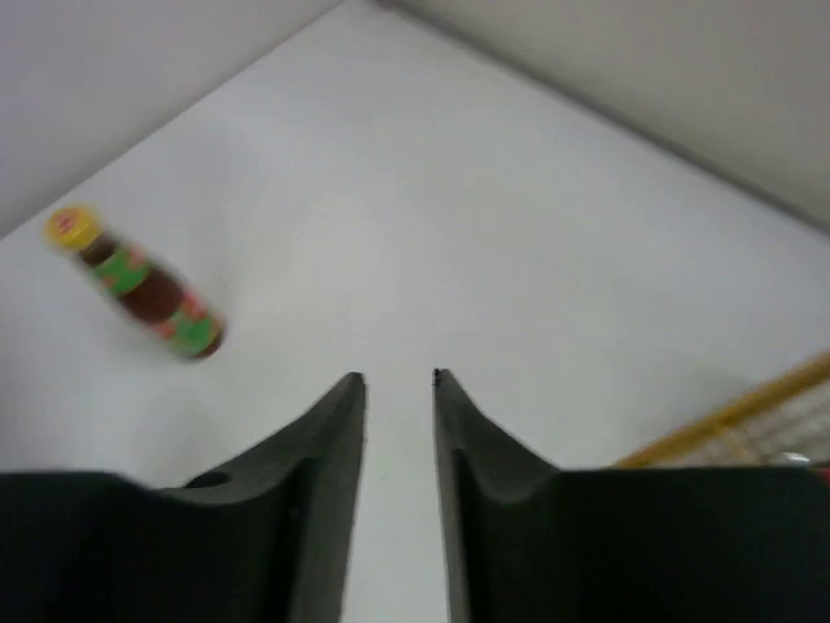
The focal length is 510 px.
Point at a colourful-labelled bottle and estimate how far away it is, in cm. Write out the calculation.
Location: (151, 295)
Edges: (118, 301), (151, 261)
Apparent size = √((151 − 118)² + (301 − 261)²) = 52 px
Real size ≈ 3.9 cm
Depth = focal length × real size ÷ apparent size = 510 × 3.9 ÷ 52 = 38.2 cm
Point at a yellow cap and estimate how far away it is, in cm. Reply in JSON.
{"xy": [70, 227], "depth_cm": 33.3}
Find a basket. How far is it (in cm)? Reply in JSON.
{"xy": [773, 425], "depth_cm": 39.7}
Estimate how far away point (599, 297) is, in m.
0.48
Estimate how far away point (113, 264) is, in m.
0.36
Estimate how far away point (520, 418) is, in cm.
43.4
